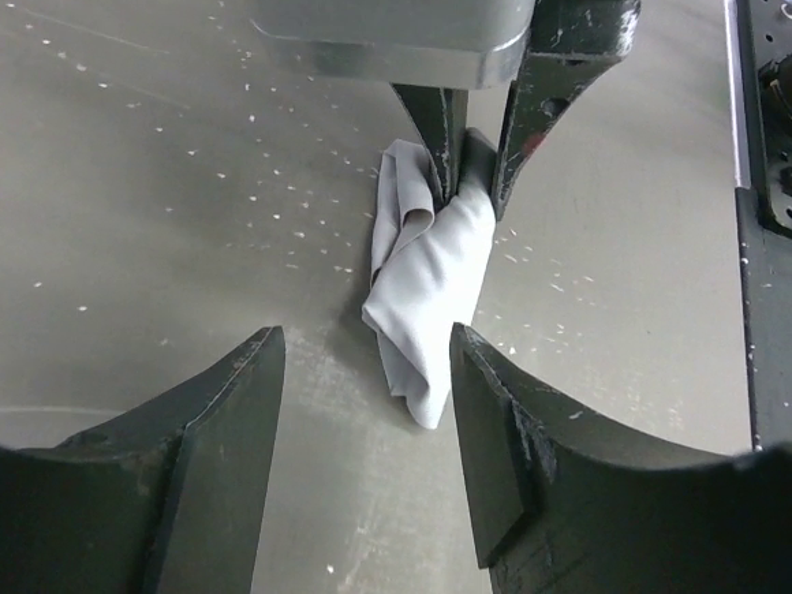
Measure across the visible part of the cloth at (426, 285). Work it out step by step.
True size ≈ 4.1 cm
Edges: (371, 279), (478, 292)
Size in the image = √((478 − 371)² + (292 − 279)²) = 108 px
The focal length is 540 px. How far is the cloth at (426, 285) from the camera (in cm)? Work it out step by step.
Distance from the camera = focal length × true size / size in the image = 540 × 4.1 / 108 = 20.5 cm
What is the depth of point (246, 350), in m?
0.121
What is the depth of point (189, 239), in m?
0.200
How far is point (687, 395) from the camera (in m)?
0.250
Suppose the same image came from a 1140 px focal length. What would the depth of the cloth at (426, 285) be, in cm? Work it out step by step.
Distance from the camera = focal length × true size / size in the image = 1140 × 4.1 / 108 = 43.3 cm
